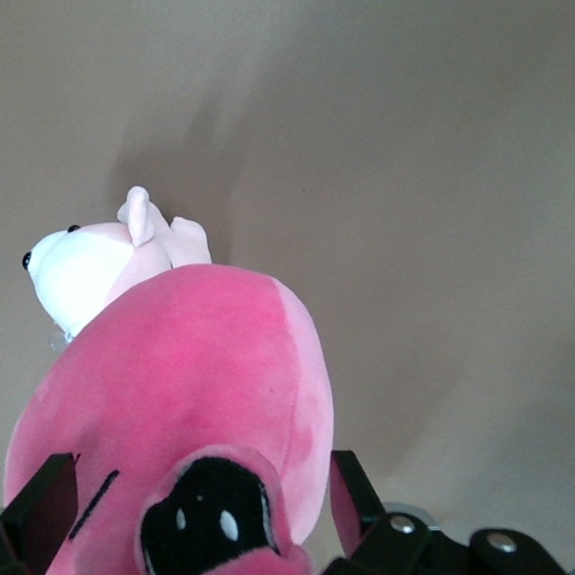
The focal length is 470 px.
Question: In 3D, how far are the fingertips from the pink toy located at column 189, row 404? Report lengths in cm. Roughly is fine. Answer in JSON.
Answer: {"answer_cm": 2}

